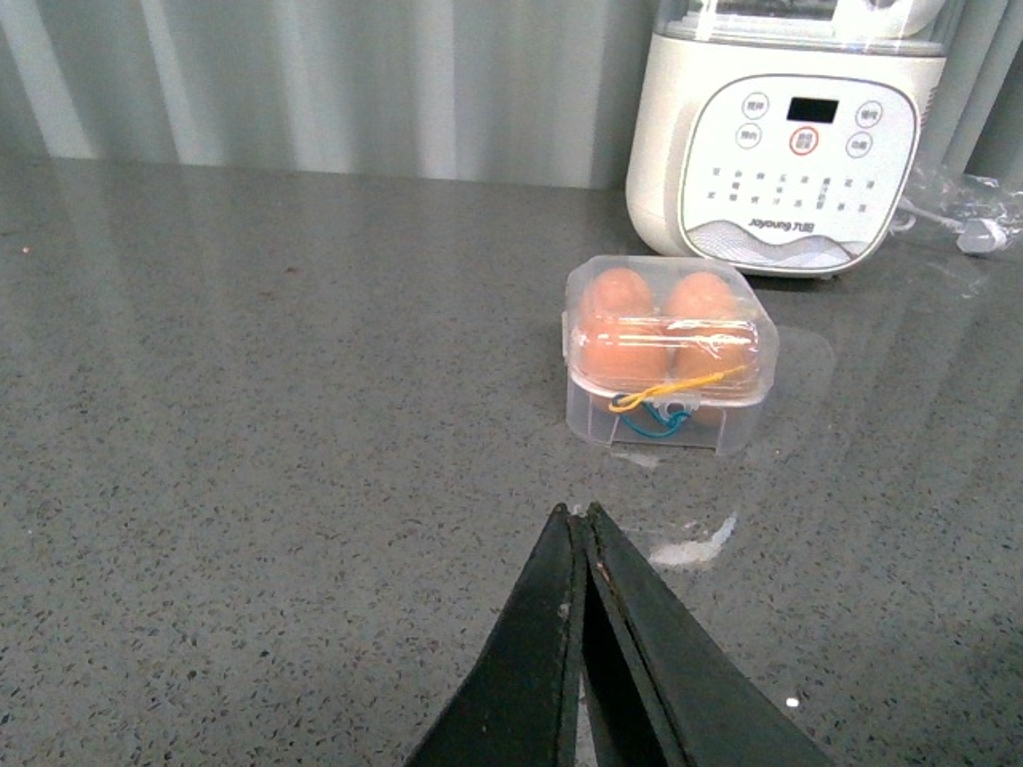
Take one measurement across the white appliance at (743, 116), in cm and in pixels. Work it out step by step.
True size ≈ 19.3 cm
Edge pixels: (641, 99), (916, 147)
Size in the image = √((916 − 641)² + (147 − 99)²) = 279 px
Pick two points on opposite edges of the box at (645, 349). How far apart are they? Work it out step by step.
True size ≈ 10.0 cm
Edge pixels: (564, 343), (776, 361)
Size in the image = √((776 − 564)² + (361 − 343)²) = 213 px
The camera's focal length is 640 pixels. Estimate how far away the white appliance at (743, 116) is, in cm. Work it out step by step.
Depth = focal length × true size ÷ size in the image = 640 × 19.3 ÷ 279 = 44.3 cm
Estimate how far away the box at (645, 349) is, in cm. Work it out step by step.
Depth = focal length × true size ÷ size in the image = 640 × 10.0 ÷ 213 = 30.0 cm
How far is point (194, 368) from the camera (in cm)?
36.1
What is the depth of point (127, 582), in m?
0.233
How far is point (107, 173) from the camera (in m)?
0.700
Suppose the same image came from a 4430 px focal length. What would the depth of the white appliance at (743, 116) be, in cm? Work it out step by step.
Depth = focal length × true size ÷ size in the image = 4430 × 19.3 ÷ 279 = 306.4 cm
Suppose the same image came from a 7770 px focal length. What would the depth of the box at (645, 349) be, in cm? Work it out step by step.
Depth = focal length × true size ÷ size in the image = 7770 × 10.0 ÷ 213 = 364.8 cm
